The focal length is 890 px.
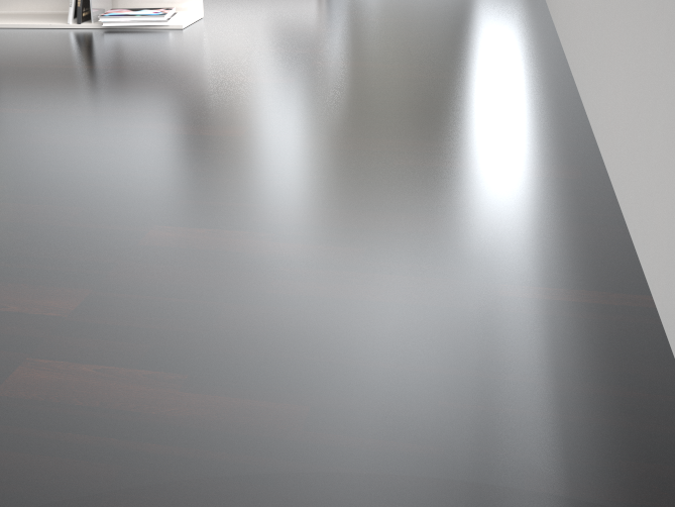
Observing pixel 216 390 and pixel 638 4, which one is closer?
pixel 216 390

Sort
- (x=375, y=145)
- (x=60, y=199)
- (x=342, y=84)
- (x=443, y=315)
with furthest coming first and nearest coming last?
(x=342, y=84), (x=375, y=145), (x=60, y=199), (x=443, y=315)

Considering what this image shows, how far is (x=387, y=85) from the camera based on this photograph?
240 cm

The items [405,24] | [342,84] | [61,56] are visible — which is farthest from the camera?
[405,24]

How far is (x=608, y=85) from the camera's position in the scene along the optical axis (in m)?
1.73

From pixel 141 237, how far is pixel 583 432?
76 cm

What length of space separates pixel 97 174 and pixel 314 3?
2412 millimetres

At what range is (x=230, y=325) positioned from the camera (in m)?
1.16

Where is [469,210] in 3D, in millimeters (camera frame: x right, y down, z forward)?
(224, -74, 1530)

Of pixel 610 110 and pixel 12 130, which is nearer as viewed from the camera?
pixel 610 110

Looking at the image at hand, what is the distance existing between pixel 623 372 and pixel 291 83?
1566mm

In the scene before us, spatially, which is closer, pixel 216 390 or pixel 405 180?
pixel 216 390

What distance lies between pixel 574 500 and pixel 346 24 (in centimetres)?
272

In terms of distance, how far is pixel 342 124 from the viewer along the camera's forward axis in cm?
203

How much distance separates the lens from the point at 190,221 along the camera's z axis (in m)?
1.49

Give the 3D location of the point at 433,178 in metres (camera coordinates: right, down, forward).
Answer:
(0.18, -0.14, 1.68)

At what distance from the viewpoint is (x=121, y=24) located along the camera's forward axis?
3.30m

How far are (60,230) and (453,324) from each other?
2.24ft

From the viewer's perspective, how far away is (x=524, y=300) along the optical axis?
4.01 feet

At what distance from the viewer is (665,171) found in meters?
1.17

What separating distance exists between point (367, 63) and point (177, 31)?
94 cm

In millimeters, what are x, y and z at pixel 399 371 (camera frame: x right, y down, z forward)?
(70, 134, 1057)

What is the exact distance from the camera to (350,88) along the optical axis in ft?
7.76
